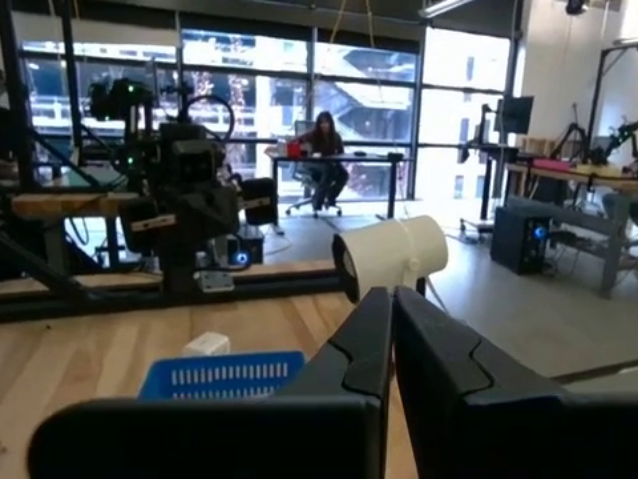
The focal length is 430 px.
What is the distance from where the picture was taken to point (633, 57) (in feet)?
11.825

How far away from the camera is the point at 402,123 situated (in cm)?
471.1

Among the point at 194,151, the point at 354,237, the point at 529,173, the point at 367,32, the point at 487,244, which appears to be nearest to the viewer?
the point at 194,151

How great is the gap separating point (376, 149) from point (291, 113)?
98.8 centimetres

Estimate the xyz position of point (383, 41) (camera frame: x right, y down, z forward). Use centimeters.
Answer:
(68.0, -206.9, 448.6)

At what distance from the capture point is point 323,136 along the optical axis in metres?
4.209

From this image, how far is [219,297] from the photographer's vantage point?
73.6cm

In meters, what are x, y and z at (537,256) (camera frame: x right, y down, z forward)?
(1.695, 0.130, 3.225)

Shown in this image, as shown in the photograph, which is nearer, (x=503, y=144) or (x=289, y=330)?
(x=289, y=330)

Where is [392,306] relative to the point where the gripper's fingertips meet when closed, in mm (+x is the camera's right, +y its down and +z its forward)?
(-4, -3, -15)

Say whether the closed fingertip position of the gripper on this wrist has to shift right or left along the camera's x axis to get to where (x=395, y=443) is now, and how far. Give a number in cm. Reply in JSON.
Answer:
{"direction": "right", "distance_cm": 5.5}

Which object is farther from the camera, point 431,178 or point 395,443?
point 431,178

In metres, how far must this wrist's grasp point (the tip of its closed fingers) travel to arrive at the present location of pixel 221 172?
0.517

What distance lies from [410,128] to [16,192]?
3.862 m

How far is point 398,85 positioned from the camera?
4618mm

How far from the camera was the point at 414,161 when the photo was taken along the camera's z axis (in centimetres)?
480.4

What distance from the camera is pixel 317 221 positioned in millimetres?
4250

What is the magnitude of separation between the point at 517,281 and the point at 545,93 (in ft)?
7.969

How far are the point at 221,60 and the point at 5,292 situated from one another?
399.1 cm

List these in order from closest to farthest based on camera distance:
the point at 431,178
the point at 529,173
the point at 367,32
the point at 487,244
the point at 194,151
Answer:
the point at 194,151, the point at 529,173, the point at 487,244, the point at 367,32, the point at 431,178

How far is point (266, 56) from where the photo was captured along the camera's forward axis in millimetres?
4328

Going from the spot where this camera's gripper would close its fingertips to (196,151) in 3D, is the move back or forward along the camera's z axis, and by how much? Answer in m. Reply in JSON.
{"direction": "forward", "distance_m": 0.432}

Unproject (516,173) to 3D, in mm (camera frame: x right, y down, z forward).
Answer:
(1732, -577, 3662)

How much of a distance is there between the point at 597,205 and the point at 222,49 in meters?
3.658

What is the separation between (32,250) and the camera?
1.679m

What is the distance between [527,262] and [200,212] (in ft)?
10.579

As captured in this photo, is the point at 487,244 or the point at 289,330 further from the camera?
the point at 487,244
